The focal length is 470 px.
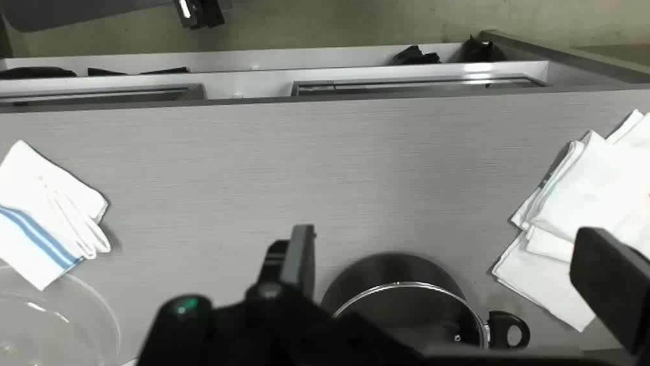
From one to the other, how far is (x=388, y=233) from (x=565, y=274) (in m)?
0.302

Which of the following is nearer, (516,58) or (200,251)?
(200,251)

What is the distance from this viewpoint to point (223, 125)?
666 mm

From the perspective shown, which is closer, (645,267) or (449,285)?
(645,267)

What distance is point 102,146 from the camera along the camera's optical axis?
677 mm

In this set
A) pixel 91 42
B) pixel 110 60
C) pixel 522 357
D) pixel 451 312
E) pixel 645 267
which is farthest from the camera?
pixel 91 42

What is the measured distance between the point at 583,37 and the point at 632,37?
18.0 centimetres

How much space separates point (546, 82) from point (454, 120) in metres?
0.470

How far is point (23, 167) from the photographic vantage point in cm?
67.4

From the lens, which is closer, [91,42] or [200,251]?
[200,251]

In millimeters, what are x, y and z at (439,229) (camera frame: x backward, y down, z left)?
(-735, 74, -180)

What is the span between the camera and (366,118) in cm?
66.5

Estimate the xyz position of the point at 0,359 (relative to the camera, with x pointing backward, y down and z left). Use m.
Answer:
(-0.785, 0.283, 0.517)

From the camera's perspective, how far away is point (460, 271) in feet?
2.508

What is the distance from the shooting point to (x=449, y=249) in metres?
0.748

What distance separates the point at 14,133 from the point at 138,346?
0.388 m

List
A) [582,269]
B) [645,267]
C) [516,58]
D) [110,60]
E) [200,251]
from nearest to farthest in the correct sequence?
1. [645,267]
2. [582,269]
3. [200,251]
4. [516,58]
5. [110,60]

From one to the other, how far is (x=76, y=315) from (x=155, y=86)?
42.6cm

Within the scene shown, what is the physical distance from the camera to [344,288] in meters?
0.693

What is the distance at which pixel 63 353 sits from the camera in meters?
0.783

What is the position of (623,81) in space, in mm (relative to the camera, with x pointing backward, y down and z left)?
(-783, -174, -511)

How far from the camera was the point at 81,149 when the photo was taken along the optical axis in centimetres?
67.9

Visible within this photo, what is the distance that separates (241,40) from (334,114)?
40.61 inches
